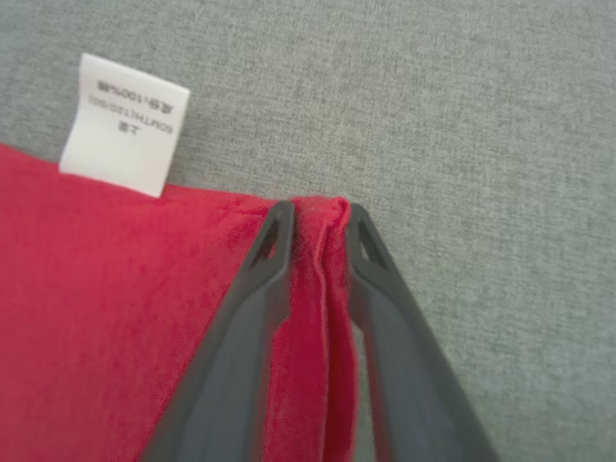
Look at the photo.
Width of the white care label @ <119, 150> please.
26 millimetres
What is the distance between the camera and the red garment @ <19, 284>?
95 millimetres
